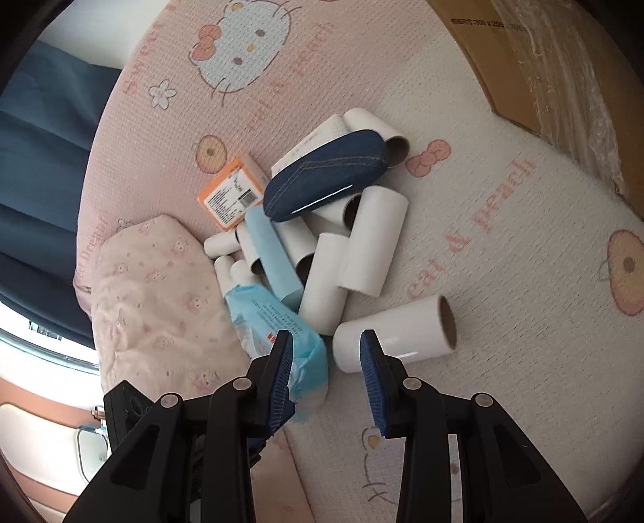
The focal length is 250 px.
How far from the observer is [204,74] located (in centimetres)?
26.4

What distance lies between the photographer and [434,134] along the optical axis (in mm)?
223

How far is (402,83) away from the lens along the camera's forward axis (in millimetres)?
268

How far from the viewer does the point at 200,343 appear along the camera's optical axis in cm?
32.9

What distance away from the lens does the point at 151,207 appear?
41.4 centimetres

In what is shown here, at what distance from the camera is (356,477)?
0.179 metres

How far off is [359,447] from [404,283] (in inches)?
6.52

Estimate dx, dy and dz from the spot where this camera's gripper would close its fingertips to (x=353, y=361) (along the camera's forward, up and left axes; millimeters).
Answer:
(64, -41, -27)

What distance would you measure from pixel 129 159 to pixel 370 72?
0.445 meters

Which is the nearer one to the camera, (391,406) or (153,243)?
(391,406)

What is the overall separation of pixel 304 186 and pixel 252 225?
0.124m

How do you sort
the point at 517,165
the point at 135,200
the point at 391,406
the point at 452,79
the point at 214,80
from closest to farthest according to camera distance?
the point at 391,406 < the point at 517,165 < the point at 452,79 < the point at 214,80 < the point at 135,200

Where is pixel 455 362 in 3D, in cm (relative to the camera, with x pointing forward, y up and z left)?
(16.0, -7.2, -10.3)

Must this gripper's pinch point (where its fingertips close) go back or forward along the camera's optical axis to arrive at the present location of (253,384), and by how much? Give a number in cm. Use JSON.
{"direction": "back", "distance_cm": 5.2}

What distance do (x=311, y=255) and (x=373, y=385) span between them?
20.5cm

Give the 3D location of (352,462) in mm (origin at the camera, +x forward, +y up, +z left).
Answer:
(189, -193, -32)

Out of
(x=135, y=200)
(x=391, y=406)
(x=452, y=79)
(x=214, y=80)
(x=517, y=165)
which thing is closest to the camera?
(x=391, y=406)

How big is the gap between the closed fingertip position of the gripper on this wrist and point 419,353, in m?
0.077

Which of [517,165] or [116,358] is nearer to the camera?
[517,165]

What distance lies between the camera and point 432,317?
0.152m

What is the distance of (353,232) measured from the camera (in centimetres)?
22.8

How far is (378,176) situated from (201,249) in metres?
0.381

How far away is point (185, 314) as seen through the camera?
35.8 centimetres

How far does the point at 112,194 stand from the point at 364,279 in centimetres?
52.3

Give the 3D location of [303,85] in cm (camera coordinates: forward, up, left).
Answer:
(29.1, 26.9, 2.5)

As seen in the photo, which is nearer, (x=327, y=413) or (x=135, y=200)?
(x=327, y=413)

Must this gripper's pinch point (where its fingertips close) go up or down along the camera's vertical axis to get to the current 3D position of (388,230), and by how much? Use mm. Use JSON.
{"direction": "up", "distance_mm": 71}
